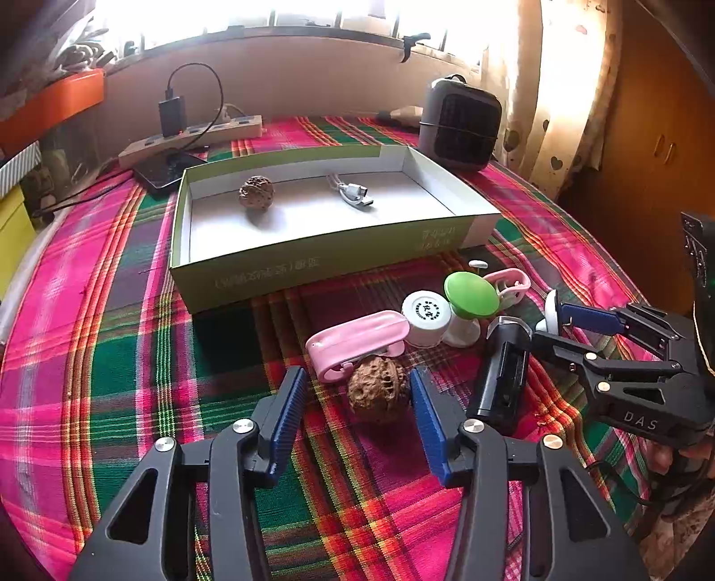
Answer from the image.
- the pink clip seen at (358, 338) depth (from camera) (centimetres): 12.3
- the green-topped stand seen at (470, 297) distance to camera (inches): 5.4
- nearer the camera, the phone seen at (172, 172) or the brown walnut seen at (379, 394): brown walnut
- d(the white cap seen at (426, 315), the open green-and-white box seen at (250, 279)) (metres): 0.096
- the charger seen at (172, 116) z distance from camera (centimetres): 28.3
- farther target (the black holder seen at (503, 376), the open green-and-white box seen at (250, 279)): open green-and-white box
